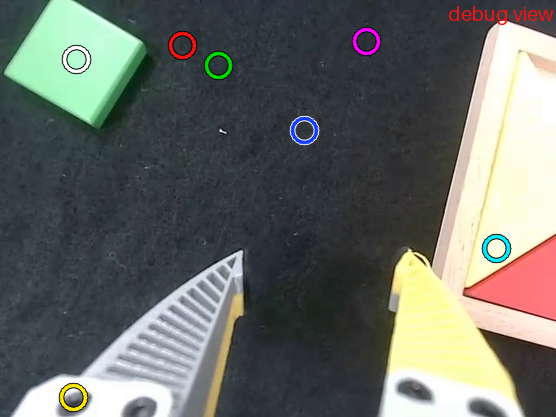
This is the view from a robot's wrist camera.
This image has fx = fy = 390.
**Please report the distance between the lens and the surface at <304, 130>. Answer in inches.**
around 6.1 inches

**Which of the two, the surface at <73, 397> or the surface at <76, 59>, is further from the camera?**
the surface at <76, 59>

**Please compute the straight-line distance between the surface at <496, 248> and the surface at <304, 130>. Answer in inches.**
around 3.5 inches

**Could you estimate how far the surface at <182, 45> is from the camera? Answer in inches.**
around 6.1 inches

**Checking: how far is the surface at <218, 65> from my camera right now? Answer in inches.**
around 6.1 inches

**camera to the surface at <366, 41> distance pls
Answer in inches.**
around 6.4 inches

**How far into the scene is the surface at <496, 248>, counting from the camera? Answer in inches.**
around 6.1 inches

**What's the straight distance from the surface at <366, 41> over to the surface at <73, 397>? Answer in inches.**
around 6.1 inches

